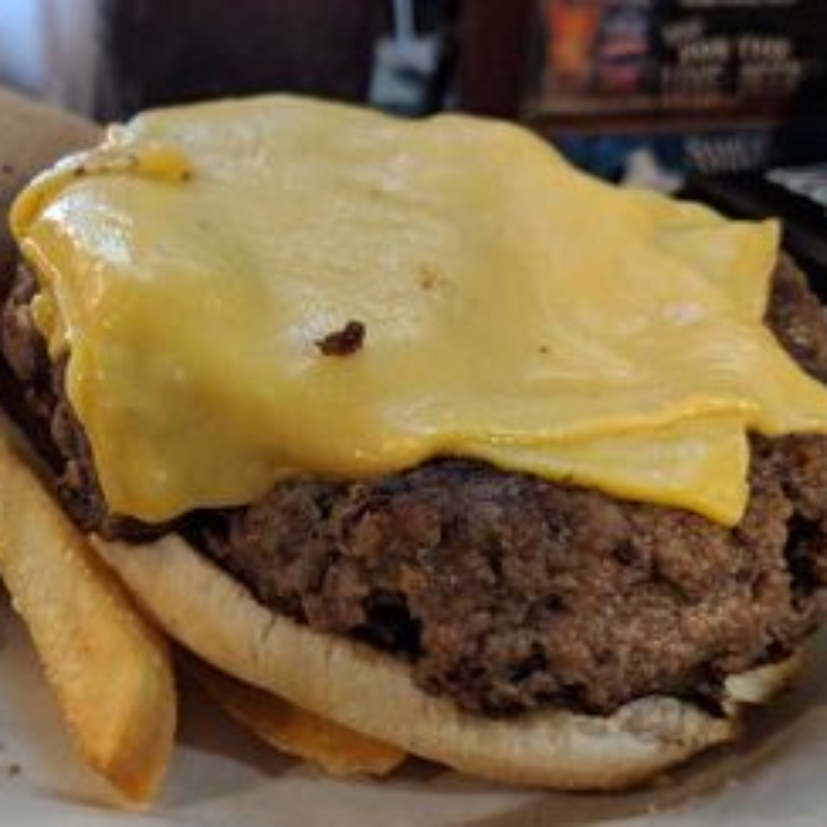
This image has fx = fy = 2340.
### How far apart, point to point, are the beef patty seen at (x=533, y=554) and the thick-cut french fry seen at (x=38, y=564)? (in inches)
3.0

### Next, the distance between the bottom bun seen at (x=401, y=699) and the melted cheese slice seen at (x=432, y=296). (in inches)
2.3

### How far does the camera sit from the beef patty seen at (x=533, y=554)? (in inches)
11.8

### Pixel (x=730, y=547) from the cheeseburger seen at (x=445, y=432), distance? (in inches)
1.6

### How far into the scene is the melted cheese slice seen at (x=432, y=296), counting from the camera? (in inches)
12.8

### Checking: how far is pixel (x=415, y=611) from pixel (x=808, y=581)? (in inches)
2.4

